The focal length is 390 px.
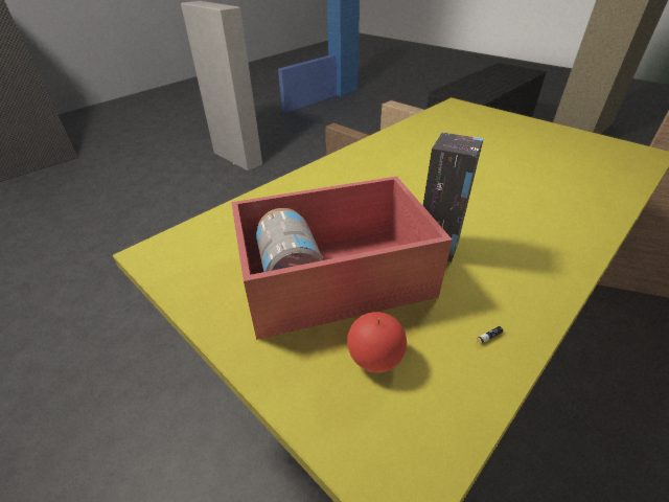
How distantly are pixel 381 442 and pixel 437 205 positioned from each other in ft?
1.235

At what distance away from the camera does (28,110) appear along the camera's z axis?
2.245 m

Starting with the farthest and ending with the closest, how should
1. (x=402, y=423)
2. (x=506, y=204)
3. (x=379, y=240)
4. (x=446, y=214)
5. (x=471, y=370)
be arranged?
1. (x=506, y=204)
2. (x=379, y=240)
3. (x=446, y=214)
4. (x=471, y=370)
5. (x=402, y=423)

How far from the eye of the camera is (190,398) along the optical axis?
120.3 cm

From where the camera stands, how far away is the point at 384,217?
74.7 centimetres

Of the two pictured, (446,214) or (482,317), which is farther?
(446,214)

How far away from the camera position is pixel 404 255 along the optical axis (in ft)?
1.810

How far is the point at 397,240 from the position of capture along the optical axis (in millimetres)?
738

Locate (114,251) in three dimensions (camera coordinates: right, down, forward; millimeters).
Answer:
(-1012, 2, 1774)

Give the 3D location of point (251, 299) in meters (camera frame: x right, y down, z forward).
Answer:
(-0.112, 0.066, 0.521)

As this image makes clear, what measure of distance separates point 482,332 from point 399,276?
150 mm

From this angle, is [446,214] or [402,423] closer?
[402,423]

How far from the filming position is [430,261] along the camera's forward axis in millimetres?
576

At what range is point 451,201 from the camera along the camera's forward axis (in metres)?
0.631

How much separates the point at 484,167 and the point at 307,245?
0.632 metres

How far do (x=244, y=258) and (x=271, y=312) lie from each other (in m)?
0.085

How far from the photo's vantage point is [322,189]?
67.3cm

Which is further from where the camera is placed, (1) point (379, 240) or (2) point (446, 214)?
(1) point (379, 240)

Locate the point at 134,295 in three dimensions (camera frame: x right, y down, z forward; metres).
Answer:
(-0.807, 0.179, 1.554)

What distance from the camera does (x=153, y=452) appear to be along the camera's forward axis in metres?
1.079

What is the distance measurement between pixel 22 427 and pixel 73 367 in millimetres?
208

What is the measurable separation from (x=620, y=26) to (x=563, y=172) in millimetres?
1881

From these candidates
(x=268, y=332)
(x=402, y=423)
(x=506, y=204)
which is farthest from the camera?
(x=506, y=204)
